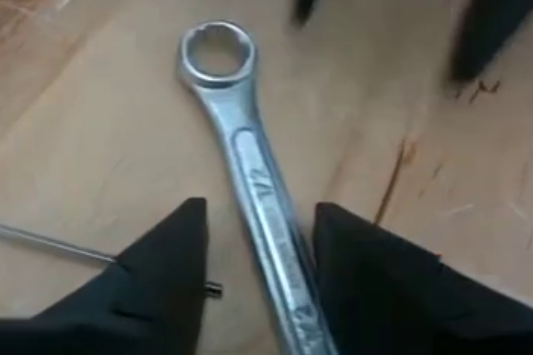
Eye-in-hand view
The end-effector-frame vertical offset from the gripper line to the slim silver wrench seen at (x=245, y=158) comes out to 1.0 centimetres up.
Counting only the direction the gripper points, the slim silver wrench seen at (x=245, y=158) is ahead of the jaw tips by 1.5 centimetres.
